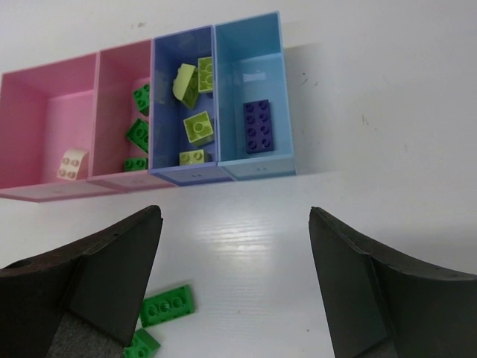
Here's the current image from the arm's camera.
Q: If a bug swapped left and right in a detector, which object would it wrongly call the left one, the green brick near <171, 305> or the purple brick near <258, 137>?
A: the purple brick
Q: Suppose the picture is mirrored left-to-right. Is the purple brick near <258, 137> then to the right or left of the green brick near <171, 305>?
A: left
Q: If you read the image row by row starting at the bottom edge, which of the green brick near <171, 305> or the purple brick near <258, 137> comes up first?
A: the green brick
